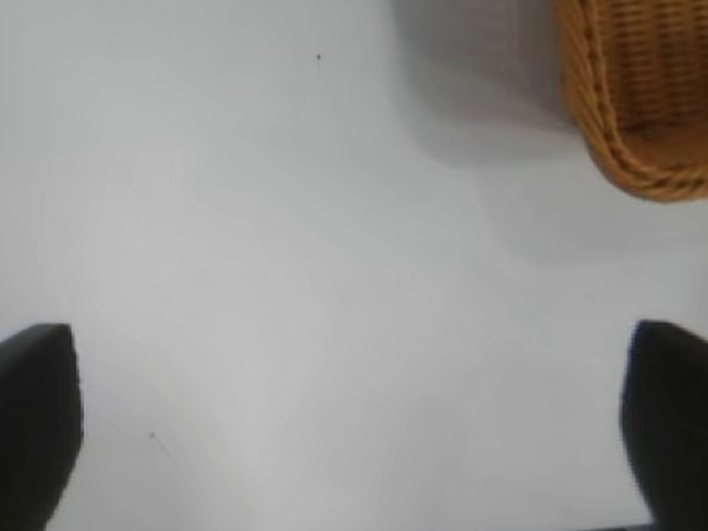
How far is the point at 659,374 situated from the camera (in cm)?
11.3

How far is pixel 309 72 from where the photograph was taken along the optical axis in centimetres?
41.0

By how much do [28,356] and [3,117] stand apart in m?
0.324

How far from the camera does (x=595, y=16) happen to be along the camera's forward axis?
1.096 feet

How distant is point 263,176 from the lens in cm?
41.0

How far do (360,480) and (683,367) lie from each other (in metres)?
0.333

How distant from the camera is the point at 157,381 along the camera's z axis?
1.337ft

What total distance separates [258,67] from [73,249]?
0.130 m

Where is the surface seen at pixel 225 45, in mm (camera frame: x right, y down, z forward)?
(-66, -112, 405)

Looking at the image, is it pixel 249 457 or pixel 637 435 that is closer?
pixel 637 435

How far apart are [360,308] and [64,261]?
0.150m

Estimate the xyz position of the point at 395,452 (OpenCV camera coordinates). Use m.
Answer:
(0.021, 0.097, 0.424)

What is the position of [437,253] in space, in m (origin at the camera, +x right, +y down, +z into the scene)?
(0.044, -0.006, 0.422)

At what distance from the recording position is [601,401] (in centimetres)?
43.7

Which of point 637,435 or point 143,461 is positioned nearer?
point 637,435

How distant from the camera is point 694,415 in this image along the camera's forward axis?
0.341 ft

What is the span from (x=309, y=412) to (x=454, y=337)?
0.084 m

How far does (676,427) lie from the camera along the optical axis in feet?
0.359

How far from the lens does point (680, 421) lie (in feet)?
0.354

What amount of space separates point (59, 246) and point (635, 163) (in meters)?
0.274
